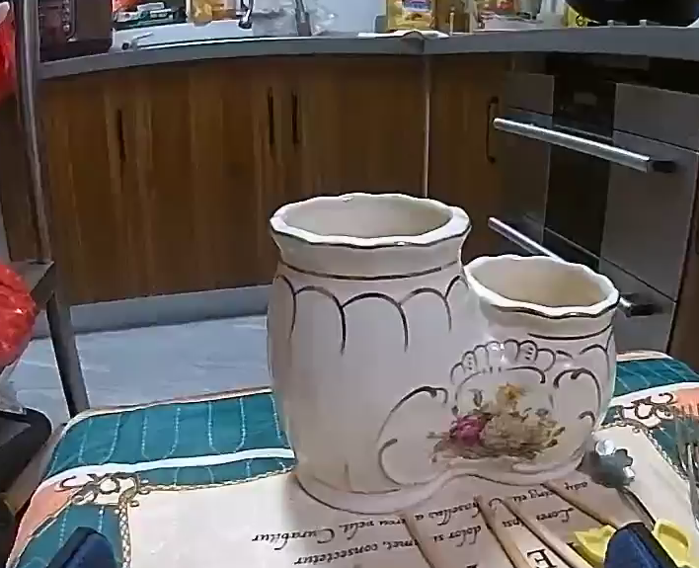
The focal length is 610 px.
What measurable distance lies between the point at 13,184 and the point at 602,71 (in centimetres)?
145.4

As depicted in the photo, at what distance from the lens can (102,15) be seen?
1545mm

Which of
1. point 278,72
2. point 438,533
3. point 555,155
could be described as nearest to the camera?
point 438,533

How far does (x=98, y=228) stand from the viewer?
5.188ft

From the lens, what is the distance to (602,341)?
268 millimetres

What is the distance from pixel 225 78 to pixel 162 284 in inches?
23.53

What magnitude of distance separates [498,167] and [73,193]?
1098 mm

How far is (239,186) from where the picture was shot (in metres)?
1.636

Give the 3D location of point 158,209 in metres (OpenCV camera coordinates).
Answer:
(-0.519, -0.211, 1.605)

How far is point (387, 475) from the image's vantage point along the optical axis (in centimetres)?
25.9

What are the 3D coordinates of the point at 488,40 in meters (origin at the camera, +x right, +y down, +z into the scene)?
(0.289, -0.523, 1.201)

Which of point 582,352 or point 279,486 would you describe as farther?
point 279,486

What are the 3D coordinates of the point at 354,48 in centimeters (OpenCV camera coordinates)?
(1.3, -63.9, 156.4)

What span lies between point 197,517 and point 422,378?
0.411 feet

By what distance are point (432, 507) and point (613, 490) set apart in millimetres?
98

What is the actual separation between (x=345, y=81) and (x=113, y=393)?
1006mm

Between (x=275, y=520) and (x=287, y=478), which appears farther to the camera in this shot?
(x=287, y=478)

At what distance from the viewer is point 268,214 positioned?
1.679 meters

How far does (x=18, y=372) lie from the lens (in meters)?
1.459

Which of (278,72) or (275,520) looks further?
(278,72)

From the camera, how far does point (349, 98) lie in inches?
63.67

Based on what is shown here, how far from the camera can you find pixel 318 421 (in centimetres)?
25.1

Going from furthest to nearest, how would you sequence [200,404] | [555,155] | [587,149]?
[555,155]
[587,149]
[200,404]
